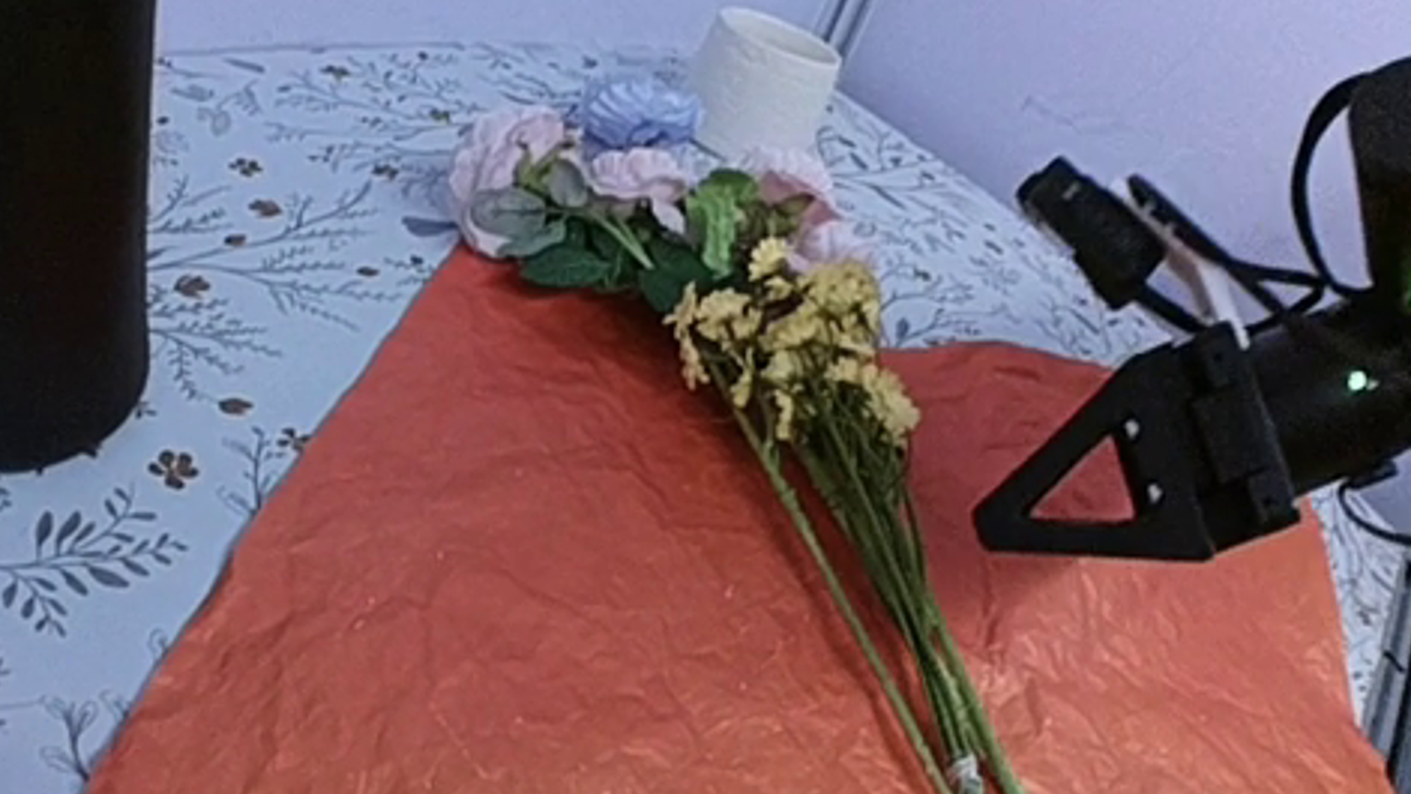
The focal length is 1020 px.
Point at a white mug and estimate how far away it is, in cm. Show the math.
Pixel: (765, 76)
Opposite edges: (694, 68), (821, 114)
Size in the image = √((821 − 694)² + (114 − 68)²) = 135 px
True size ≈ 9.0 cm
Distance = focal length × true size / size in the image = 1020 × 9.0 / 135 = 68.0 cm
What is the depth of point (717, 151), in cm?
67.2
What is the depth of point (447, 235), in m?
0.483
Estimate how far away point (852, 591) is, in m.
0.376
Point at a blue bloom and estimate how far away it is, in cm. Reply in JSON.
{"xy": [630, 112], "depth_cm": 52.6}
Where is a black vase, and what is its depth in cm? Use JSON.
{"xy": [13, 22], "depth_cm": 20.5}
